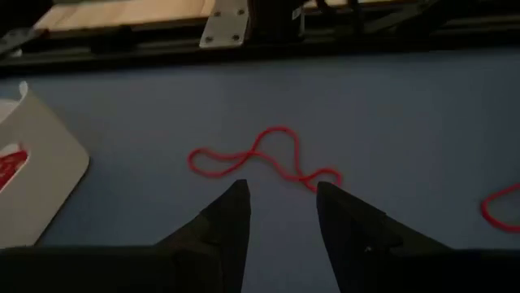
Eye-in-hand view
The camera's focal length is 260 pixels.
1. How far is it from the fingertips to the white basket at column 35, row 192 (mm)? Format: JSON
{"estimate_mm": 195}
